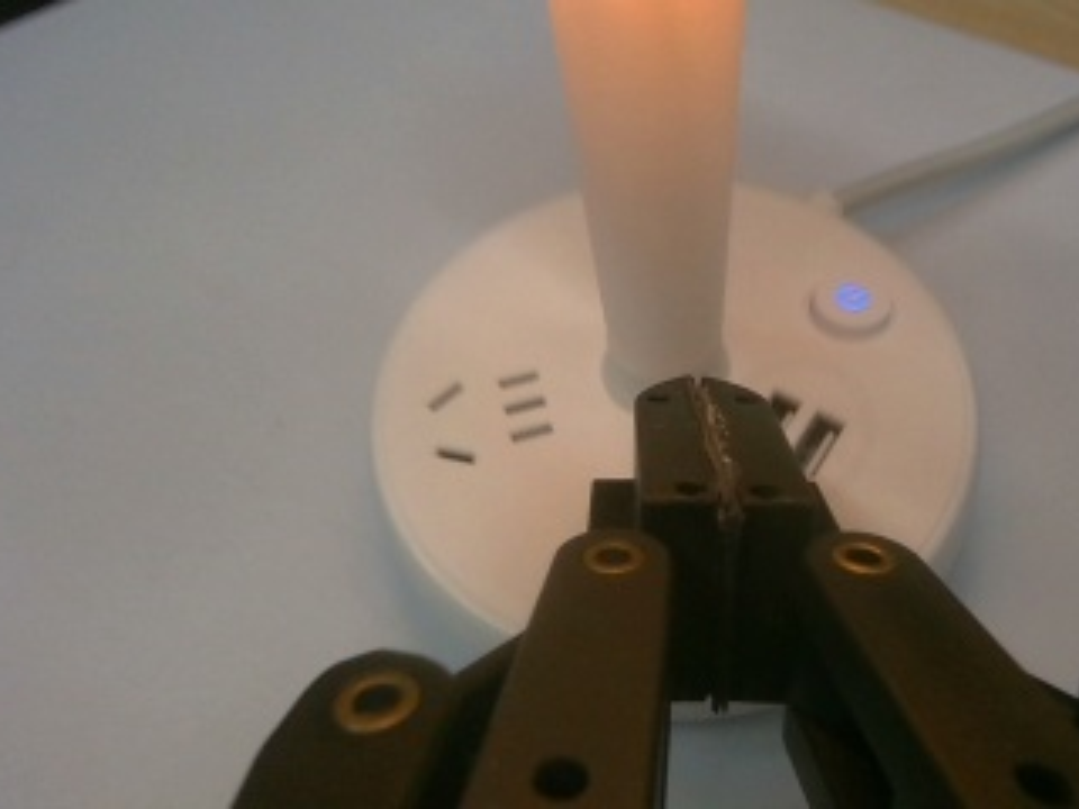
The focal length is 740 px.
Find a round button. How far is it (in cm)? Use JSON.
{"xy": [848, 308], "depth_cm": 14.5}
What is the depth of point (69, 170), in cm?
23.9
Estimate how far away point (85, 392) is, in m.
0.185
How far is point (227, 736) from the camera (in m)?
0.136
